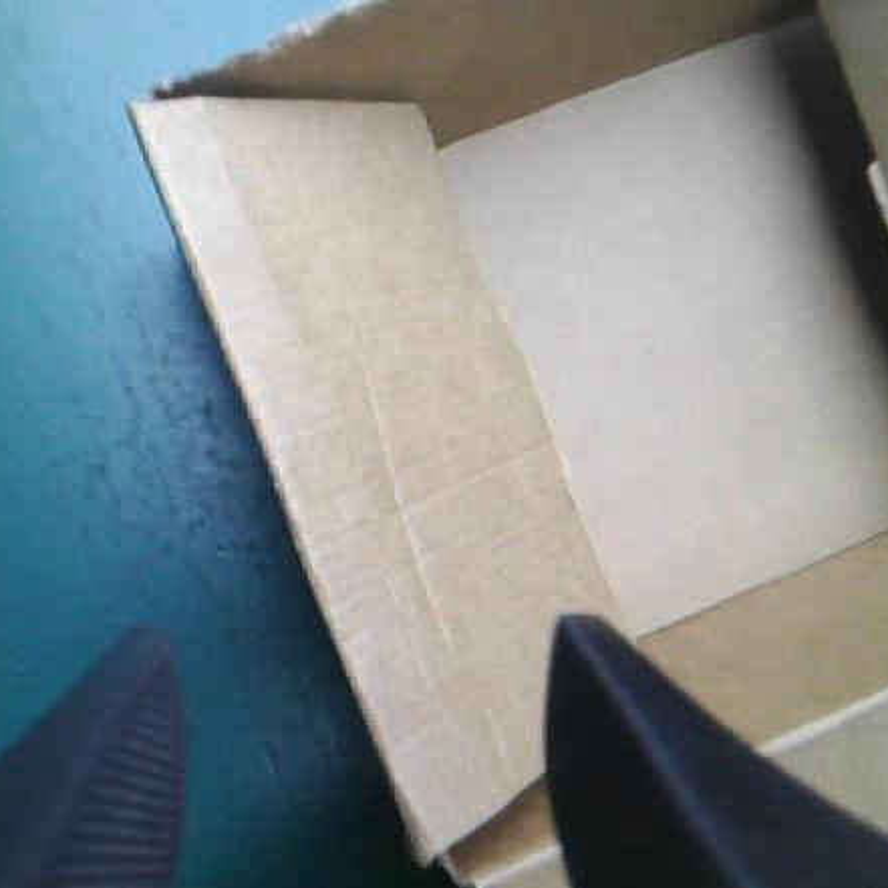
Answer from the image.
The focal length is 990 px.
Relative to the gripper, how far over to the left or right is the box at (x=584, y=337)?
7.8 cm right
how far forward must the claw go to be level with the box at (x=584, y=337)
22.5 cm
